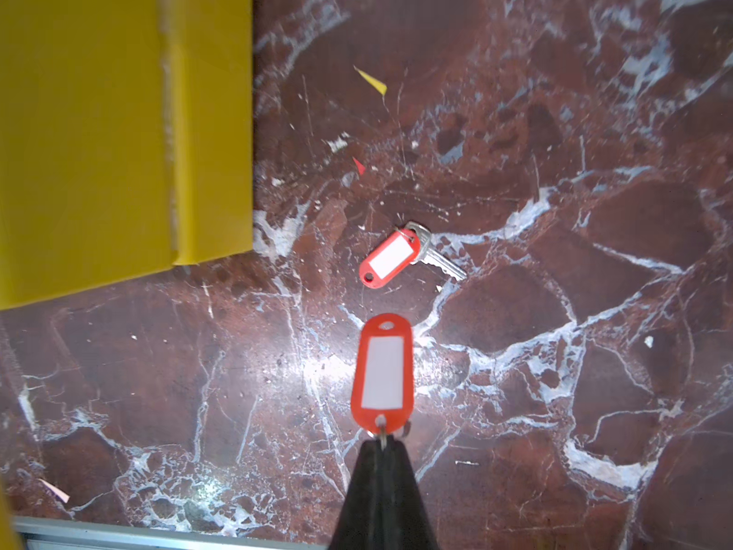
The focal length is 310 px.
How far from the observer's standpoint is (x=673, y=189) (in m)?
0.182

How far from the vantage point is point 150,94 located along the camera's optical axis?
0.134 metres

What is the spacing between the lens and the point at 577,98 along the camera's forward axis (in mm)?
183

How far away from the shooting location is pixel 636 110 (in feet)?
0.587

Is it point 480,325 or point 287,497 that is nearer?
point 480,325

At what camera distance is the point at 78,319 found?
0.894 feet

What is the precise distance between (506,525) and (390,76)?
32.3 centimetres

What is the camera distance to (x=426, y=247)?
0.699ft

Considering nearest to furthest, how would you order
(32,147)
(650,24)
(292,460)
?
(32,147), (650,24), (292,460)

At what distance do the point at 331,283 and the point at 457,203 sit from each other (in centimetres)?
10.4

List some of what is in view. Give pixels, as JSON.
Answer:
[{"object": "red-tagged key", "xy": [383, 375]}]

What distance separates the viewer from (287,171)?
0.221 m

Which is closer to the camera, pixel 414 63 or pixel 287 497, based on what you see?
pixel 414 63

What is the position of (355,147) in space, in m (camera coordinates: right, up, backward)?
(-0.007, 0.080, -0.210)

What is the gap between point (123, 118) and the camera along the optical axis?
12.4 centimetres

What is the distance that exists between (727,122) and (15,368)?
1.860 feet

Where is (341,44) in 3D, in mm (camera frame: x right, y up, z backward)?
(-15, 138, -200)

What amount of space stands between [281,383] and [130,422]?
0.151m
